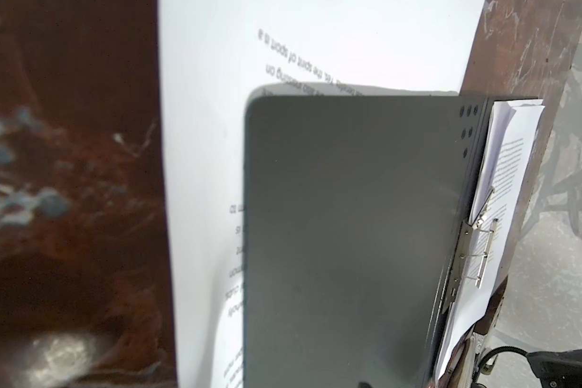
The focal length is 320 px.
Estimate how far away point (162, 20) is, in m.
0.070
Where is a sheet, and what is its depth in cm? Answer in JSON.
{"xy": [513, 116], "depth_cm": 30.5}
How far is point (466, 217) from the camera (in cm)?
30.7
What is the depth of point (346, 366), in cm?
18.7
